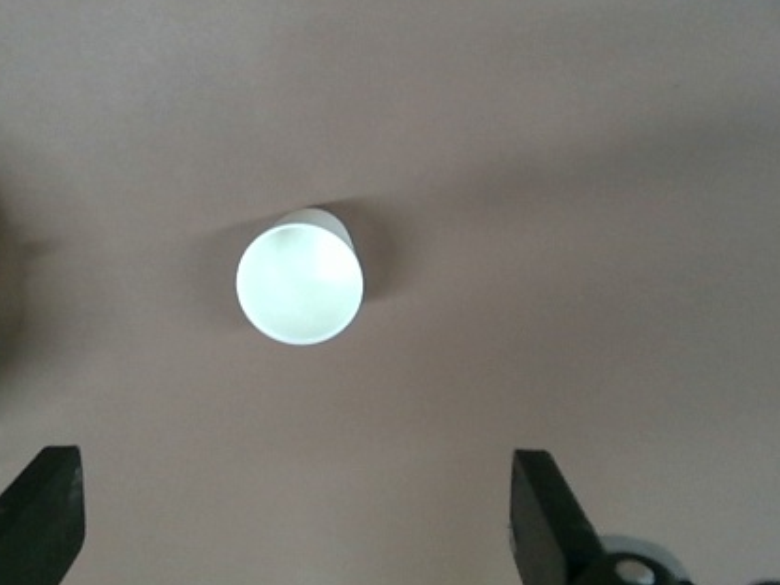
approach-axis distance from the gripper tips to the white cup located at 301,284 ... 28.7 cm.
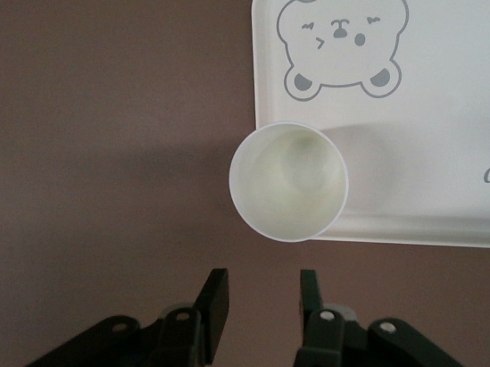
approach-axis distance from the gripper tips to the white cup ... 14.1 cm.
